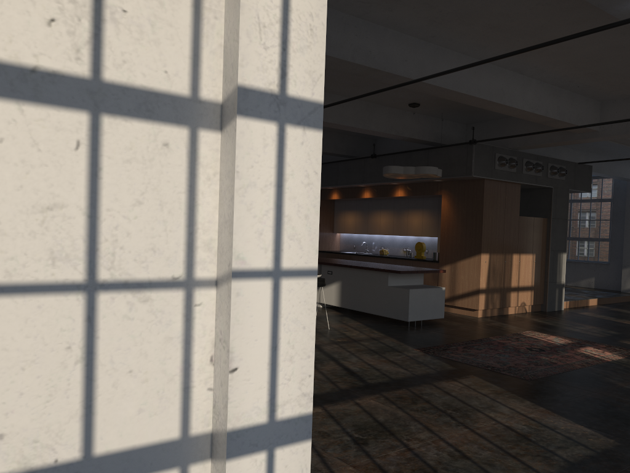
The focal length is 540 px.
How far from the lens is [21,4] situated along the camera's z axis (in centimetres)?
175

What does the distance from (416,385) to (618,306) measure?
384 inches

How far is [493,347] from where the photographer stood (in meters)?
7.79

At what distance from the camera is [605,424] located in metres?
4.72

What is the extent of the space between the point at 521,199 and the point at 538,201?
1.40 feet

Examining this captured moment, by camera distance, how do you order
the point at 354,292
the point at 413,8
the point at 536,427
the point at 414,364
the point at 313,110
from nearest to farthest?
the point at 313,110, the point at 536,427, the point at 413,8, the point at 414,364, the point at 354,292

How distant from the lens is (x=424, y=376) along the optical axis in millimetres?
6100

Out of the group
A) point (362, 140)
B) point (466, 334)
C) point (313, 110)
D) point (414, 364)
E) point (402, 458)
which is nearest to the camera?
point (313, 110)

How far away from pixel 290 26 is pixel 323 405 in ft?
11.8

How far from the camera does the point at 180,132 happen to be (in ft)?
6.83

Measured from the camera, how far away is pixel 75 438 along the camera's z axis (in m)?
1.90

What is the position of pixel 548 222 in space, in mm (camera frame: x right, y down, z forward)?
(4597, -563, 11912)

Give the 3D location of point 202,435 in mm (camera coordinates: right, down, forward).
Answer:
(-547, 751, 2192)

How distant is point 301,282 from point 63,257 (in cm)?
90

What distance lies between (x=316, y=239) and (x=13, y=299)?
113 cm

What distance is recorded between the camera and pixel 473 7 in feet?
18.6

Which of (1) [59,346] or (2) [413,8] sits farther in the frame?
(2) [413,8]

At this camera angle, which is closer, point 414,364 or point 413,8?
point 413,8

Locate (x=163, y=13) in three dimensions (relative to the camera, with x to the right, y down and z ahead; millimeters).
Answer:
(-649, -869, 2020)

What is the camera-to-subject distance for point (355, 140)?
1352 centimetres

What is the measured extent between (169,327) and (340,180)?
11490mm

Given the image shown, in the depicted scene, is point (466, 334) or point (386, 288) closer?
point (466, 334)

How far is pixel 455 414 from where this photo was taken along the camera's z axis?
484cm
